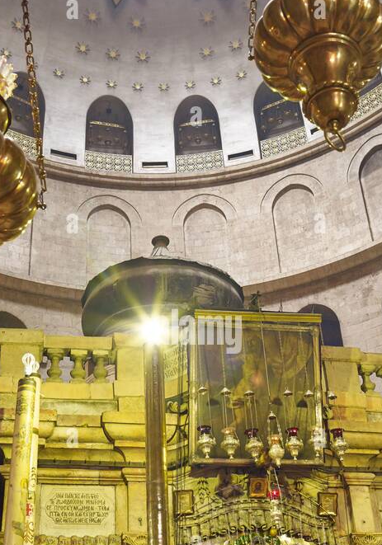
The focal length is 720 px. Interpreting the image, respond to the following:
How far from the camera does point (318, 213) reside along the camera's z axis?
20.1 meters

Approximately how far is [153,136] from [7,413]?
53.1 ft

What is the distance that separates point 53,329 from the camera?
720 inches

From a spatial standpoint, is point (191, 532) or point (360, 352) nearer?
point (191, 532)

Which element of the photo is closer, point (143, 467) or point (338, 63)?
point (338, 63)

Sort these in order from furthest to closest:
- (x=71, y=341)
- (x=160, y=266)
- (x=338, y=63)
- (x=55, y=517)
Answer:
(x=160, y=266) → (x=71, y=341) → (x=55, y=517) → (x=338, y=63)

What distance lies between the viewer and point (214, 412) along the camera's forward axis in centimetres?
808

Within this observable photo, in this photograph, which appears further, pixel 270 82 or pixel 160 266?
pixel 160 266

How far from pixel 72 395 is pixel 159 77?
17294 millimetres

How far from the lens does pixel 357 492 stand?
26.2 ft

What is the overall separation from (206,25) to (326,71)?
19667 mm

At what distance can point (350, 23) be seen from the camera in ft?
18.3

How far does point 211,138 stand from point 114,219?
165 inches

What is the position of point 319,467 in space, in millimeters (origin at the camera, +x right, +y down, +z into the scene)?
(1439, 2182, 7867)

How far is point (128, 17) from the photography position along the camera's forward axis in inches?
953

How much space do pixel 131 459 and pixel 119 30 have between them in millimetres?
18933

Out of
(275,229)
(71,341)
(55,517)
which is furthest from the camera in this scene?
(275,229)

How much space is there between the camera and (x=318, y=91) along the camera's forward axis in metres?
5.57

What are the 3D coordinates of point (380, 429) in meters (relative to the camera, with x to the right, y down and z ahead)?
(2.19, 1.81, 8.16)

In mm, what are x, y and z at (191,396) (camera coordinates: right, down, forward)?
(8, 1412, 8134)

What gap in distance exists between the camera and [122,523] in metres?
7.48

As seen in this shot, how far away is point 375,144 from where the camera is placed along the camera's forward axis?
1981 centimetres

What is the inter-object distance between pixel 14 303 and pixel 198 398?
11.0 metres
